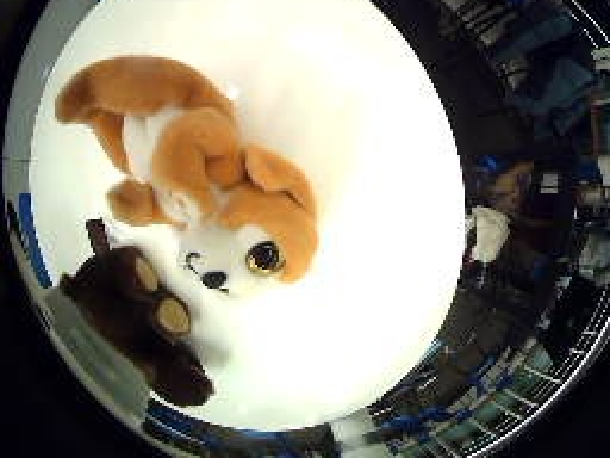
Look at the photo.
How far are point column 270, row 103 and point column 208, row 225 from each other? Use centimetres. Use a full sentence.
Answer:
Taking depth into account, point column 270, row 103 and point column 208, row 225 are 10.9 cm apart.
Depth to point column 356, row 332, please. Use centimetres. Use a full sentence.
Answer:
As far as I can tell, point column 356, row 332 is 20.2 cm from the camera.
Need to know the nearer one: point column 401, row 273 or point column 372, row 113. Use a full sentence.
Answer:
In this photo, of point column 401, row 273 and point column 372, row 113, the one closer to the camera is point column 372, row 113.
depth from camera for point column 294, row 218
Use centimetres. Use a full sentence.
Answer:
Seen from the camera, point column 294, row 218 lies at a depth of 9.4 cm.
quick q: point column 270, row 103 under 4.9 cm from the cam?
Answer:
No.
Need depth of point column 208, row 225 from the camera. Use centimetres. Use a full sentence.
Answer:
From the lens, point column 208, row 225 is about 7.8 cm away.
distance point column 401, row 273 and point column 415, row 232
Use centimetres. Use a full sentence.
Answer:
As the crow flies, point column 401, row 273 to point column 415, row 232 is 4.7 cm.
